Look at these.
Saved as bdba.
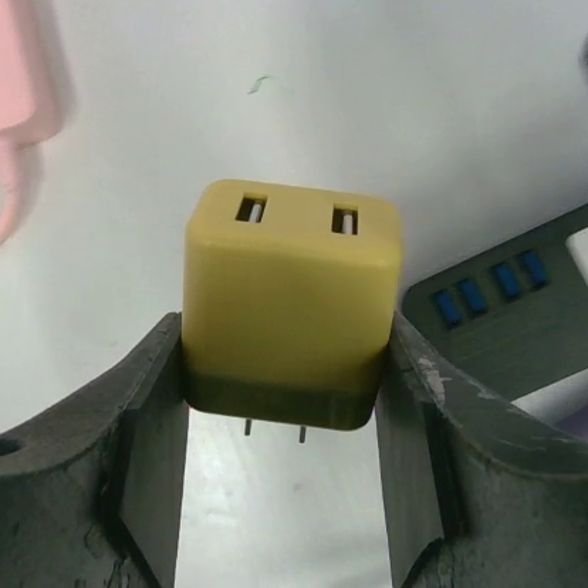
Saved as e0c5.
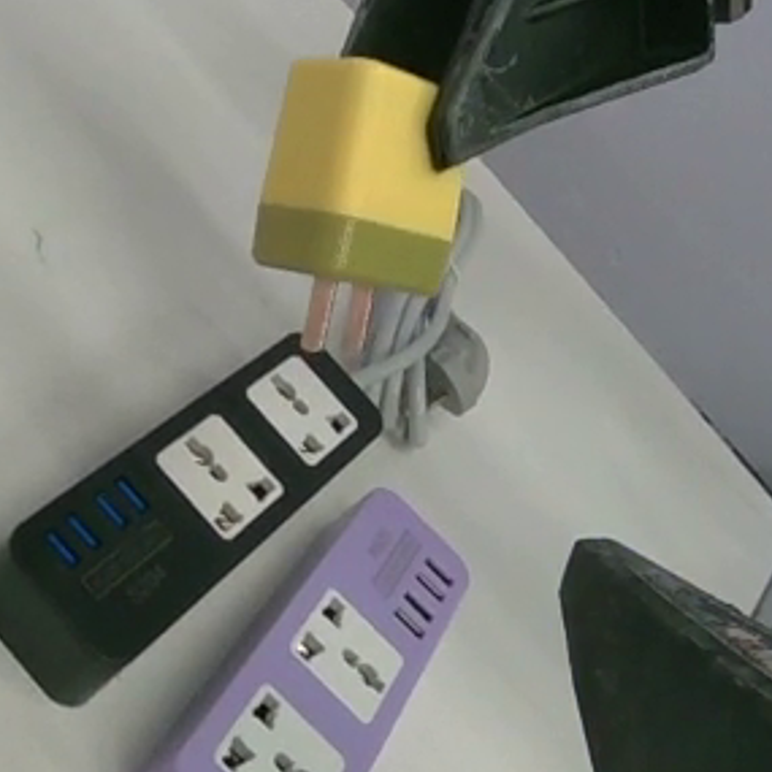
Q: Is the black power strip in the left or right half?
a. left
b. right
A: a
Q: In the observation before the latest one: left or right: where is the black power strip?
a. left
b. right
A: b
